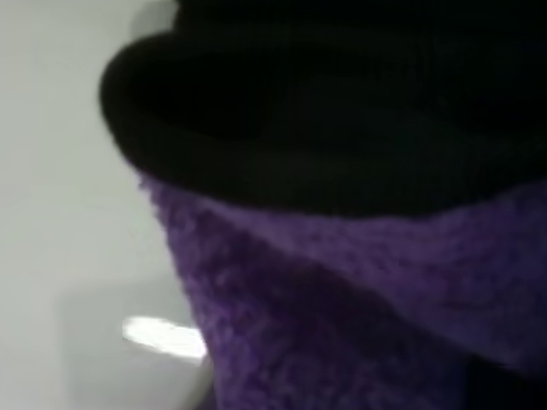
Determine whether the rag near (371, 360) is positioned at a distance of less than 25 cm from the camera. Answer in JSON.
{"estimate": true}
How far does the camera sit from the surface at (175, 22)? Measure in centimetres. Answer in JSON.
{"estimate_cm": 10.9}
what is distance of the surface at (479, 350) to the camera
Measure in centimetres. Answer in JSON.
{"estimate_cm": 11.9}
